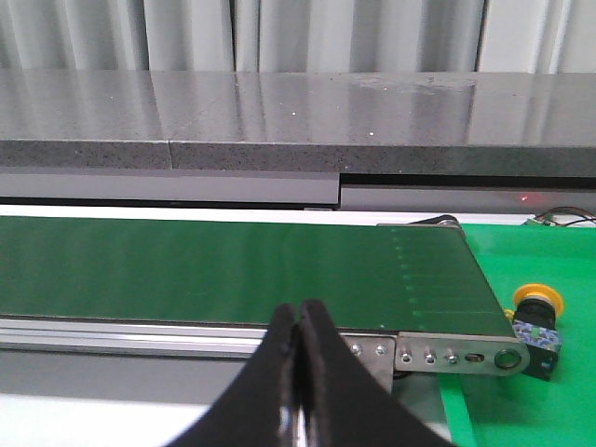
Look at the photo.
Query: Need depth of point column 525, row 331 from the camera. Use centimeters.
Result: Looks like 35 cm.
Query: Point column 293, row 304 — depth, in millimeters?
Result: Point column 293, row 304 sits about 322 mm away.
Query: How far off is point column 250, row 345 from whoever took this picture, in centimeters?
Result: 30 cm.
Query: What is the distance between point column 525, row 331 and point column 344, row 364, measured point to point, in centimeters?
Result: Close to 32 cm.
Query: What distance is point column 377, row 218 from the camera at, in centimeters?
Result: Its depth is about 60 cm.
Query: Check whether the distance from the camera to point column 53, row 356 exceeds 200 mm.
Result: Yep
